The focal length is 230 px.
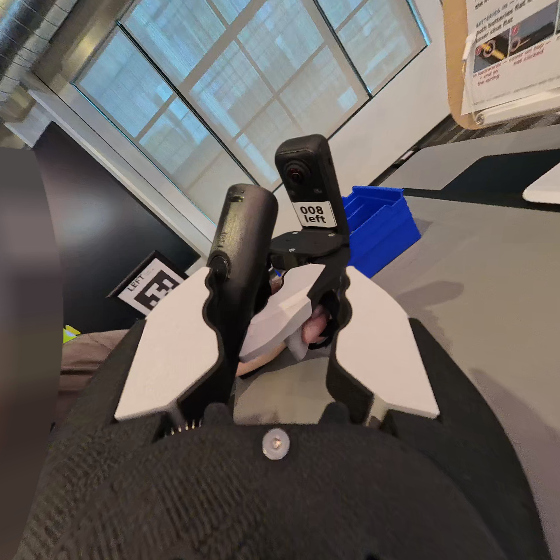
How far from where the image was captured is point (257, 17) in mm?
2267

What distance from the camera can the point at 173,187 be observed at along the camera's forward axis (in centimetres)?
268.2

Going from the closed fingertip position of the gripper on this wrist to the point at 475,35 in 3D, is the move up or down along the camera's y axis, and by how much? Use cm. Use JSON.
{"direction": "up", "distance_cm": 27.3}

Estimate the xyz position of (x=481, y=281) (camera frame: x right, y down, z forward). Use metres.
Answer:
(0.253, 0.001, 0.294)

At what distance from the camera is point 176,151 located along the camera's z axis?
261.9 centimetres

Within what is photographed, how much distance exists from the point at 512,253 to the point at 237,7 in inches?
128.93

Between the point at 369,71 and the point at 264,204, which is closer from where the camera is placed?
the point at 264,204

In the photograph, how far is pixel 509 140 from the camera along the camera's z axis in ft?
1.464

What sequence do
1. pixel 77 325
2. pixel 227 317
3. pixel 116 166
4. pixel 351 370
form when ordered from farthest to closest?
1. pixel 116 166
2. pixel 77 325
3. pixel 227 317
4. pixel 351 370

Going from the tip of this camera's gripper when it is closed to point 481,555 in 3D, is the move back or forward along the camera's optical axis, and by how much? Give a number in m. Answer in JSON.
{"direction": "back", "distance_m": 0.108}

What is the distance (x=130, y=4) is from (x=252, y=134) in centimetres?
144.2

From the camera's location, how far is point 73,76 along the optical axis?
87.68 inches

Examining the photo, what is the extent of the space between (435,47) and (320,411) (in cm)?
367.7

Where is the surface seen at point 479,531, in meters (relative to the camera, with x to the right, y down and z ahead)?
(0.033, 0.042, 0.039)

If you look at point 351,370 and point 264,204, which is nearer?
point 351,370

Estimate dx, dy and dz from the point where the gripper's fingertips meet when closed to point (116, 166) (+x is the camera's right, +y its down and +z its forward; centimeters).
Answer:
(-158.3, -109.3, 212.8)

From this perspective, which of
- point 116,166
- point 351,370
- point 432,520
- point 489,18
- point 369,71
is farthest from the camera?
point 369,71

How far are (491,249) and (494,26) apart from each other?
245 millimetres

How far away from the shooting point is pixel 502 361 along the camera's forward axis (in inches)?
8.87

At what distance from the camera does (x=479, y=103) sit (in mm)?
288

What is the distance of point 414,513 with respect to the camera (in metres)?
0.041

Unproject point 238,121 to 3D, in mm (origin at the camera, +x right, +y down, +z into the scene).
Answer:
(-455, -1739, 2572)

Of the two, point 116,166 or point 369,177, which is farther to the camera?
point 369,177

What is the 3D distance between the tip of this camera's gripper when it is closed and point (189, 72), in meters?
3.187

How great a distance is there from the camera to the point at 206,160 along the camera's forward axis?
268.0cm

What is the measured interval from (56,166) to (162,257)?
2.989ft

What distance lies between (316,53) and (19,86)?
2735 millimetres
